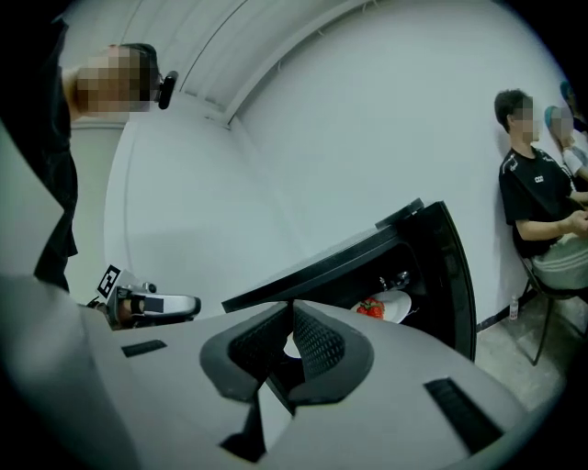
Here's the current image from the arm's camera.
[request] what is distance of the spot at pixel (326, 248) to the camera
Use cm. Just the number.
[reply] 90.3
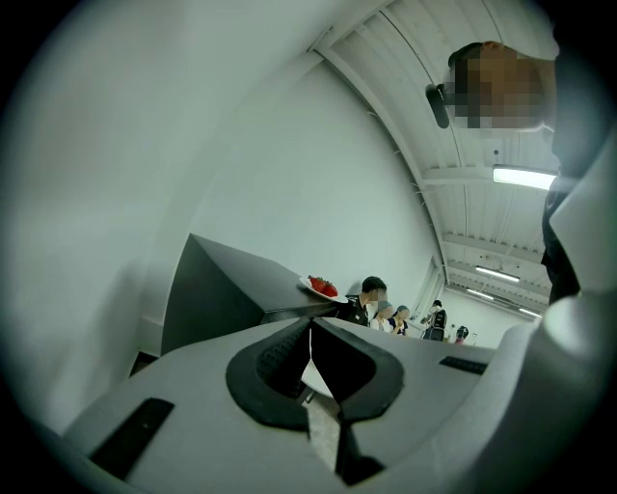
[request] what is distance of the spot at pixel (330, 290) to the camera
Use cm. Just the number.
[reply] 37.8
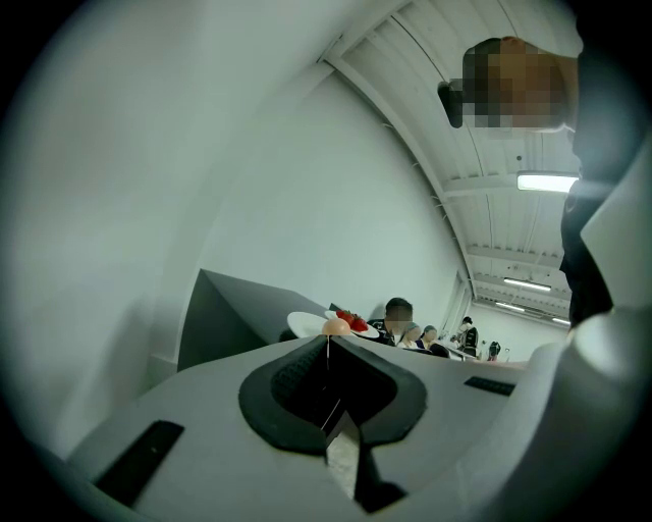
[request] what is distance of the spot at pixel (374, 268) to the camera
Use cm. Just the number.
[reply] 131.7
